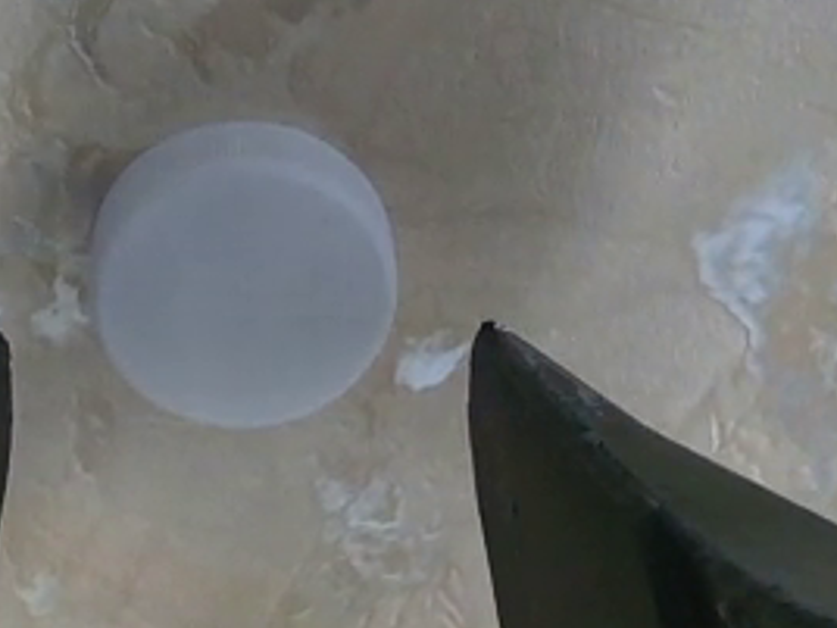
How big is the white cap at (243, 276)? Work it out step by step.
Physical span ≈ 4.0 cm
Edges: (243, 123), (243, 426)
Span in pixels = 426 - 123 = 303 px
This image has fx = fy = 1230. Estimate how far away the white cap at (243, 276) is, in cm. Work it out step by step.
Depth = focal length · physical span / span in pixels = 1230 · 4.0 / 303 = 16.2 cm
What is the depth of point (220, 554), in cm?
18.8
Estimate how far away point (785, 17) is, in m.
0.154
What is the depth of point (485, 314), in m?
0.171
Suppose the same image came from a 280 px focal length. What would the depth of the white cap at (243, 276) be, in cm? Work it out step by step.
Depth = focal length · physical span / span in pixels = 280 · 4.0 / 303 = 3.7 cm
